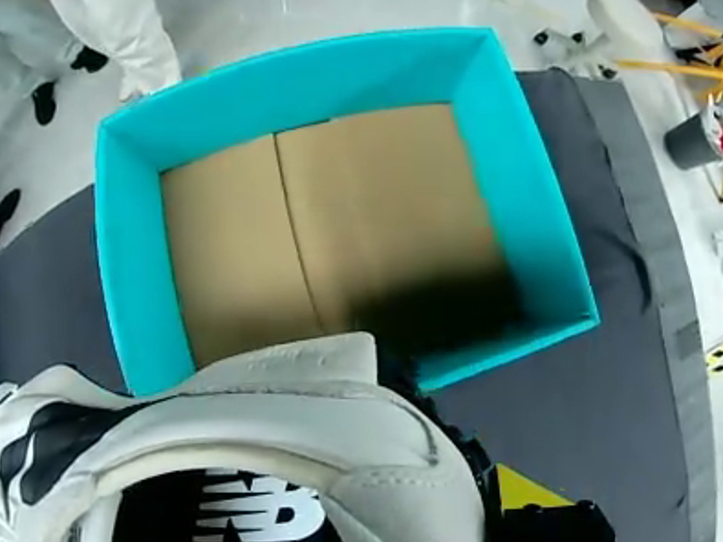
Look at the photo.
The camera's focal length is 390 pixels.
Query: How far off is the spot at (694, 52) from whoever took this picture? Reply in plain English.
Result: About 137.3 centimeters from the camera.
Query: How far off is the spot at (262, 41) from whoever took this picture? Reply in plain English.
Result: About 131.4 centimeters from the camera.
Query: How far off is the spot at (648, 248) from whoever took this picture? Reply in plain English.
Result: About 43.2 centimeters from the camera.
